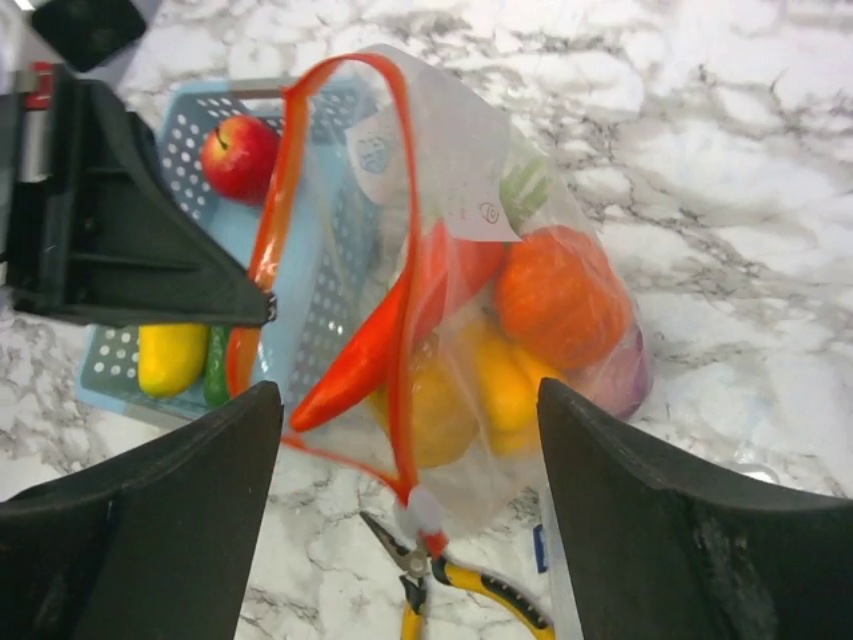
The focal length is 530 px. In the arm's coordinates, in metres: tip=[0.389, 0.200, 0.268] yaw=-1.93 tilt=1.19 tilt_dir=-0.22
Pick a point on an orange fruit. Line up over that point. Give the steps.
Orange fruit: at (560, 294)
Going straight down, the gripper lands at: (514, 435)
Error right in the picture ≈ 0.035 m
Error up in the picture ≈ 0.066 m
Picture right, in the arm's axes = (cos(yaw), sin(yaw)) = (cos(-1.93), sin(-1.93)) = (-0.352, -0.936)
Picture up, in the arm's axes = (-sin(yaw), cos(yaw)) = (0.936, -0.352)
Move = error right × picture right + error up × picture up = 0.035 × (-0.352, -0.936) + 0.066 × (0.936, -0.352) = (0.049, -0.056) m
Goal = tip + move = (0.389, 0.200) + (0.049, -0.056) = (0.438, 0.144) m
Length of the move = √(0.049² + (-0.056)²) = 0.074 m
Lined up before moving (within 0.02 m)? 0.074 ≥ 0.02, so no
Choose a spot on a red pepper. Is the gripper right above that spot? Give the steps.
Red pepper: at (367, 360)
Going straight down, the gripper lands at: (514, 435)
Error right in the picture ≈ -0.049 m
Error up in the picture ≈ 0.029 m
Picture right, in the arm's axes = (cos(yaw), sin(yaw)) = (cos(-1.93), sin(-1.93)) = (-0.352, -0.936)
Picture up, in the arm's axes = (-sin(yaw), cos(yaw)) = (0.936, -0.352)
Move = error right × picture right + error up × picture up = -0.049 × (-0.352, -0.936) + 0.029 × (0.936, -0.352) = (0.044, 0.036) m
Goal = tip + move = (0.389, 0.200) + (0.044, 0.036) = (0.433, 0.236) m
Length of the move = √(0.044² + 0.036²) = 0.057 m
Lined up (within 0.02 m)? 0.057 ≥ 0.02, so no
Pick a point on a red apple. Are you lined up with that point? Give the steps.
Red apple: at (240, 154)
Going straight down, the gripper lands at: (514, 435)
Error right in the picture ≈ -0.229 m
Error up in the picture ≈ 0.249 m
Picture right, in the arm's axes = (cos(yaw), sin(yaw)) = (cos(-1.93), sin(-1.93)) = (-0.352, -0.936)
Picture up, in the arm's axes = (-sin(yaw), cos(yaw)) = (0.936, -0.352)
Move = error right × picture right + error up × picture up = -0.229 × (-0.352, -0.936) + 0.249 × (0.936, -0.352) = (0.314, 0.127) m
Goal = tip + move = (0.389, 0.200) + (0.314, 0.127) = (0.703, 0.327) m
Length of the move = √(0.314² + 0.127²) = 0.339 m
Lined up (within 0.02 m)? 0.339 ≥ 0.02, so no
